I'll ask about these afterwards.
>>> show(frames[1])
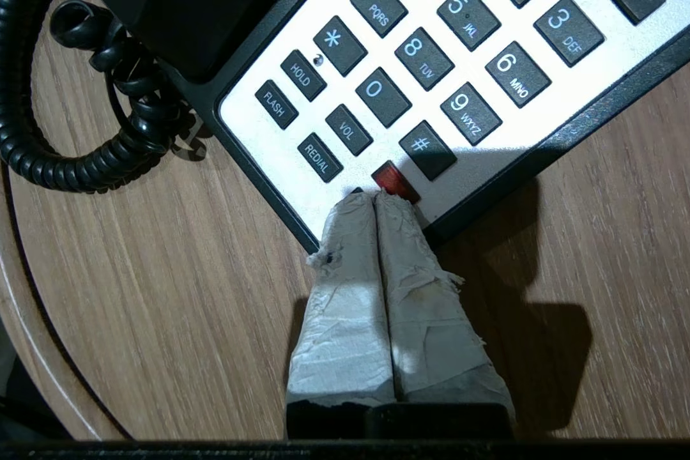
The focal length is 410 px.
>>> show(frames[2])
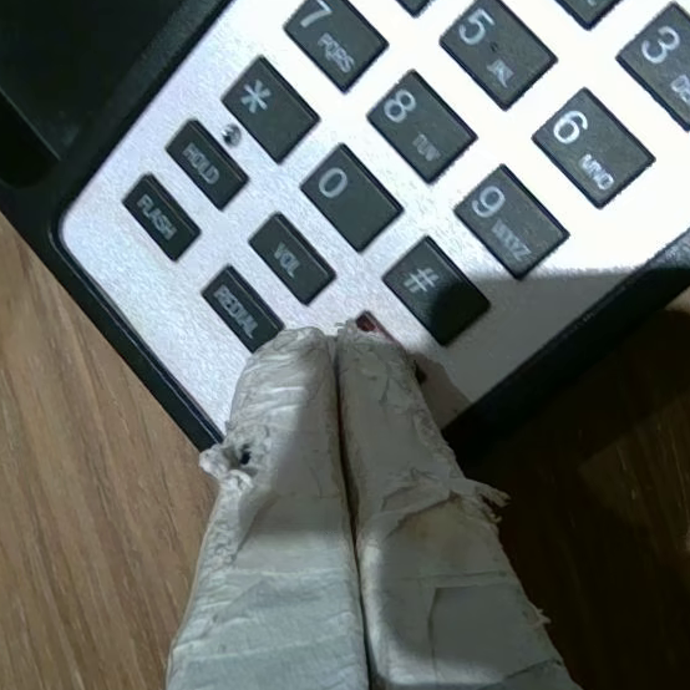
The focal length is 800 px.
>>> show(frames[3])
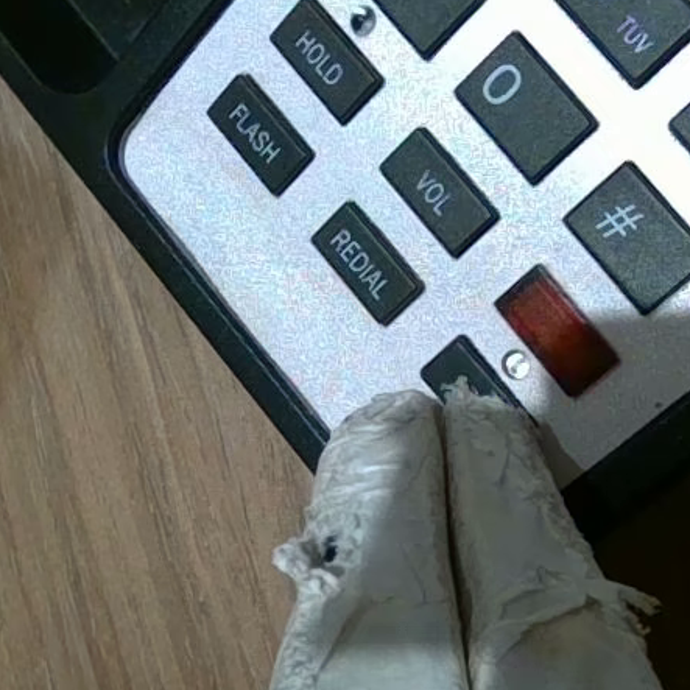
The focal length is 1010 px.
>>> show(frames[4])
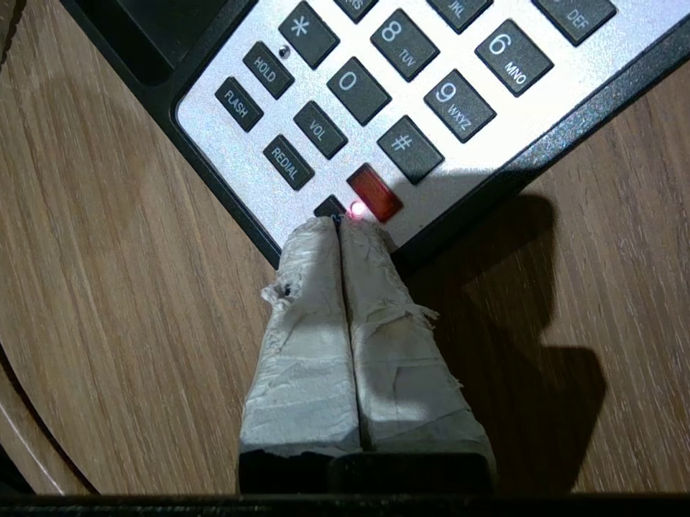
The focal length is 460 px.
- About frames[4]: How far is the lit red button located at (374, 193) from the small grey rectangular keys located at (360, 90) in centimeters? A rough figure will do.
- 3cm
